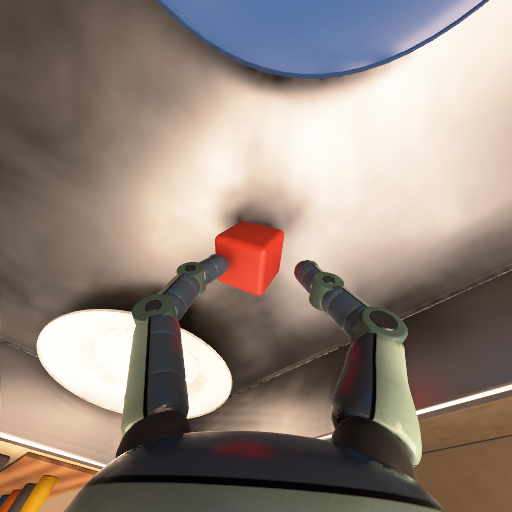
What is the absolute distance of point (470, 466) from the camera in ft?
7.665

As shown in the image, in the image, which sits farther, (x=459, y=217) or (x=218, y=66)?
(x=459, y=217)

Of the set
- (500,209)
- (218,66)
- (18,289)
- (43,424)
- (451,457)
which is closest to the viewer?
(218,66)

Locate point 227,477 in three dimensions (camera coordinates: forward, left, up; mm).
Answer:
(23, 3, -27)

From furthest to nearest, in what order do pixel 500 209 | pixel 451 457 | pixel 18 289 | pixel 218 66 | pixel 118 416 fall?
pixel 451 457 → pixel 118 416 → pixel 18 289 → pixel 500 209 → pixel 218 66

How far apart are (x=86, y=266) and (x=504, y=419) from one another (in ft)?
12.621

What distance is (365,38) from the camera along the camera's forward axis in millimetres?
63

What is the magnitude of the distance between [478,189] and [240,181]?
12.4 centimetres

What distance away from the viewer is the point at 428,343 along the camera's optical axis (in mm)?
125

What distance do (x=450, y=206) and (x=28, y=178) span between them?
23.1cm

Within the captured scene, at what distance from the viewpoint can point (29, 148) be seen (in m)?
0.099

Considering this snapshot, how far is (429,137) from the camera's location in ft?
0.296

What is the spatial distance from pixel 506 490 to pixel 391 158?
13.792ft

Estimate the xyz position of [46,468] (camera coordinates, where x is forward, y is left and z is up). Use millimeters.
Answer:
(385, 416, -422)

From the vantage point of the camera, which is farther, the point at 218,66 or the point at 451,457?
the point at 451,457

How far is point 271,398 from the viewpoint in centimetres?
17.6

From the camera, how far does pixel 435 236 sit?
11.4 centimetres

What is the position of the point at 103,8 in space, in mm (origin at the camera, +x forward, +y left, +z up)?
(74, 58, 94)

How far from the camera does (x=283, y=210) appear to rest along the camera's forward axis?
110 millimetres

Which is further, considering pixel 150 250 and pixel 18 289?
pixel 18 289

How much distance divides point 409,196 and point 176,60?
0.127 metres

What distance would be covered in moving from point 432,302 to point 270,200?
13.8 cm

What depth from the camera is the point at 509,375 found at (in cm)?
9.5
